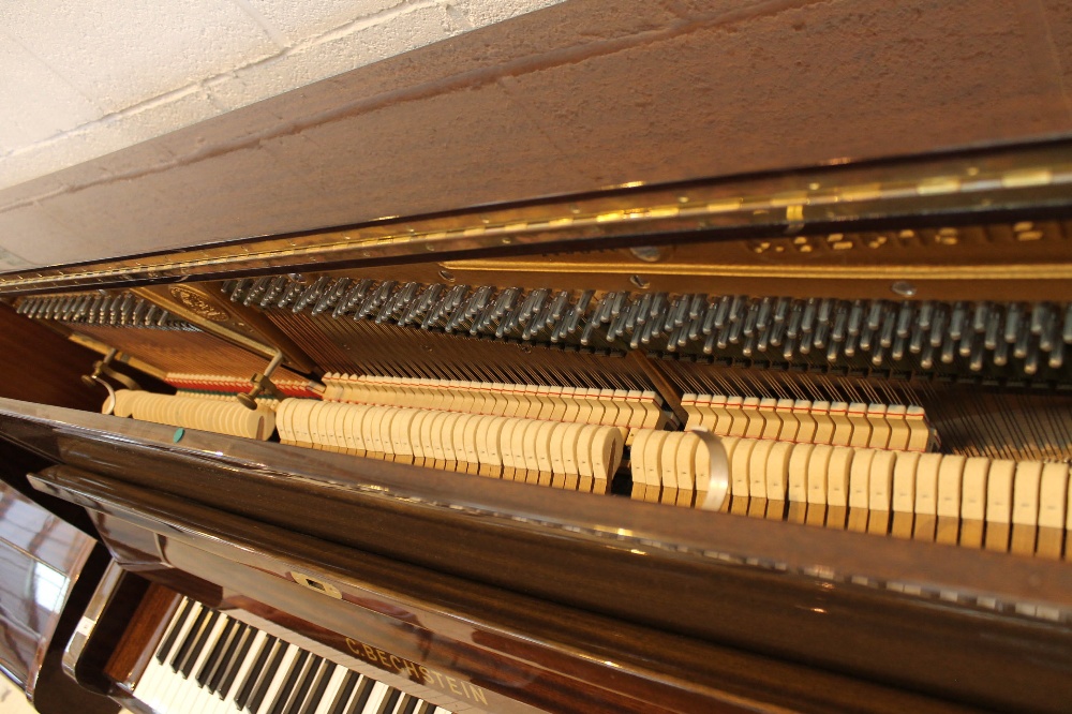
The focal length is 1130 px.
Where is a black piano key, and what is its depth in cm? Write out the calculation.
Position in the image: (255, 671)
Edges: (238, 708), (273, 636)
Size in the image = √((273 - 238)² + (708 - 636)²) = 80 px
Real size ≈ 8.3 cm
Distance from the camera = focal length · real size / size in the image = 1130 · 8.3 / 80 = 117.2 cm
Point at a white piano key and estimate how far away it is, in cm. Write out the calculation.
Position in the image: (159, 667)
Edges: (143, 700), (190, 600)
Size in the image = √((190 - 143)² + (700 - 600)²) = 110 px
Real size ≈ 12.4 cm
Distance from the camera = focal length · real size / size in the image = 1130 · 12.4 / 110 = 127.4 cm
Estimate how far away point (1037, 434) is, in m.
0.82
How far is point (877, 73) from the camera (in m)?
0.89
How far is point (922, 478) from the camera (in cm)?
81.8
